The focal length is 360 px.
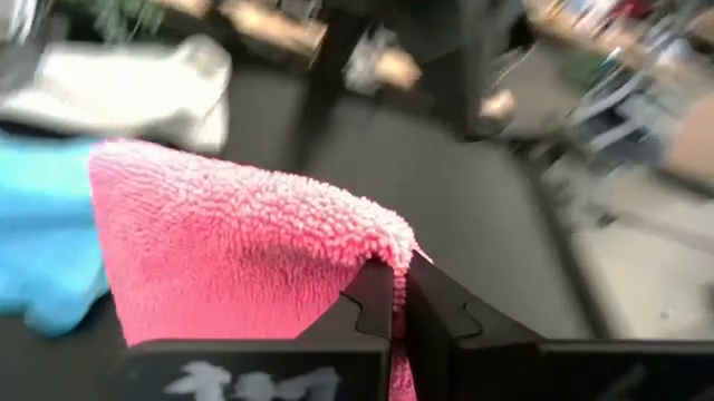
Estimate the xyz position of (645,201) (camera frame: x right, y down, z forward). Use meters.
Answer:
(2.086, -0.010, 2.591)

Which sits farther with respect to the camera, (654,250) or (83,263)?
(654,250)

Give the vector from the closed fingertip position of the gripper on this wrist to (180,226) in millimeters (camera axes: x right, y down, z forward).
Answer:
(-68, -11, 6)

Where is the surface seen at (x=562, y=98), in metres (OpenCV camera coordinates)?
(1.788, -0.911, 3.129)

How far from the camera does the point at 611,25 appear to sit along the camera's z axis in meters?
2.065

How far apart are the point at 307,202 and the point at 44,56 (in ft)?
1.562

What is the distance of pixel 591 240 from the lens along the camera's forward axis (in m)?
2.045

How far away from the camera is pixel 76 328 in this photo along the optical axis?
25.2 cm

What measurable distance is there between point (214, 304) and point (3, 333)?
22.7cm

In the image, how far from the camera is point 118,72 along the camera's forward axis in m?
0.392

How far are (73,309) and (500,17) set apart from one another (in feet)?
1.035

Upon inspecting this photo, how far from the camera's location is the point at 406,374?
0.090 m

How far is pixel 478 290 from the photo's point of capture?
16.00 inches

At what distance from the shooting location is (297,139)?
0.460 metres

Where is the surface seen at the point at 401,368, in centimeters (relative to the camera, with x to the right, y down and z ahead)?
(1.1, 4.2, 9.0)

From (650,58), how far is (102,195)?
2.657 metres

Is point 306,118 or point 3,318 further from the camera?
point 306,118

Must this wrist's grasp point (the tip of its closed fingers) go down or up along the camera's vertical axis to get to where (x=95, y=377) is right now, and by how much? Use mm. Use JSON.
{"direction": "down", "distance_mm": 99}

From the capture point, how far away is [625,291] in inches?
72.97

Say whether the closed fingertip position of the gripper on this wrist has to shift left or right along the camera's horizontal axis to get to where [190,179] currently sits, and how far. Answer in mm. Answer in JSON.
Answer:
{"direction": "left", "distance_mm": 64}

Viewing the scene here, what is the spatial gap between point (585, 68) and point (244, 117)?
3.590 m

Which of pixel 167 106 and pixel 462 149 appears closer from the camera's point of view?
pixel 167 106

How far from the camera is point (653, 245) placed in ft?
7.314

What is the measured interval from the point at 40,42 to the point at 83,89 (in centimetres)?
12.4

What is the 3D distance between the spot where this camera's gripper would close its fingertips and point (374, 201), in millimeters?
331

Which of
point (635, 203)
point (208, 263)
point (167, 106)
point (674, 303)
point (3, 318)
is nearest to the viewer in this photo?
point (208, 263)

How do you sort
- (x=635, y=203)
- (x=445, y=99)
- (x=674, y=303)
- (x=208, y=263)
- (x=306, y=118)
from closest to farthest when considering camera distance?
(x=208, y=263)
(x=445, y=99)
(x=306, y=118)
(x=674, y=303)
(x=635, y=203)
